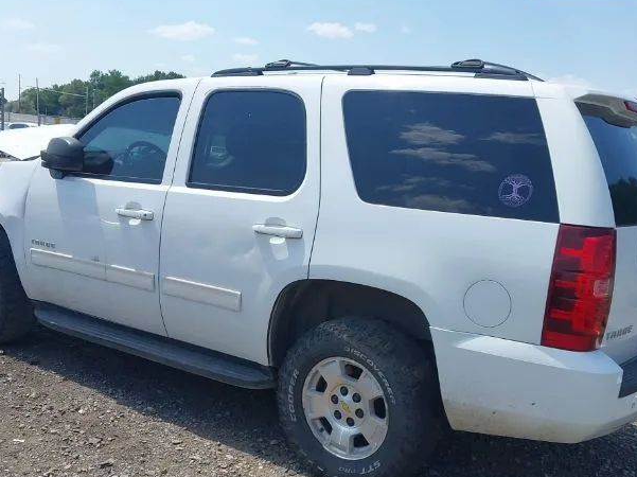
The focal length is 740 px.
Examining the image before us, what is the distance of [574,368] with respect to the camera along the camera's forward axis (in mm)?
2969

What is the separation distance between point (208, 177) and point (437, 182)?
1.39m

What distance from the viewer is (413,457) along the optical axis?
11.1ft

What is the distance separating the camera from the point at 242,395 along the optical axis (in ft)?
15.6

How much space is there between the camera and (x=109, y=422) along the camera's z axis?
4.21 m

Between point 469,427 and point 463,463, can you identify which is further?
point 463,463

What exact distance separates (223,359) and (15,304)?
188 centimetres

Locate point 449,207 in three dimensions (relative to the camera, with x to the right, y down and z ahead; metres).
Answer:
(0.58, -0.14, 3.29)

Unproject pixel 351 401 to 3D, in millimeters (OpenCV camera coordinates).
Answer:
(161, 798, 3586)

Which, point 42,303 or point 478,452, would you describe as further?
point 42,303

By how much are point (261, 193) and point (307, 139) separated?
0.37m

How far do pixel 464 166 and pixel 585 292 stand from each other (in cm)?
77

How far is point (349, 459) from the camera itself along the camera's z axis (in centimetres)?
356

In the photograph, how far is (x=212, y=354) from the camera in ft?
13.8

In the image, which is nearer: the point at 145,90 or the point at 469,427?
the point at 469,427

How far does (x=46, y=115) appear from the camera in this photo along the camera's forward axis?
3766cm

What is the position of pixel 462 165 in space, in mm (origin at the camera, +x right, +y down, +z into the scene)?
(647, -325, 3333)

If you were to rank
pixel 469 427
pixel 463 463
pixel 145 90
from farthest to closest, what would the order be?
1. pixel 145 90
2. pixel 463 463
3. pixel 469 427

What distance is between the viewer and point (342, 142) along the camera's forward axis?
3665 millimetres

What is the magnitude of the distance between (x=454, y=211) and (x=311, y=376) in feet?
3.63

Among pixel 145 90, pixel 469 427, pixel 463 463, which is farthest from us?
pixel 145 90

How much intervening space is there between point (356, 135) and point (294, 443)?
5.24 feet

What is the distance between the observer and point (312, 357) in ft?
11.9
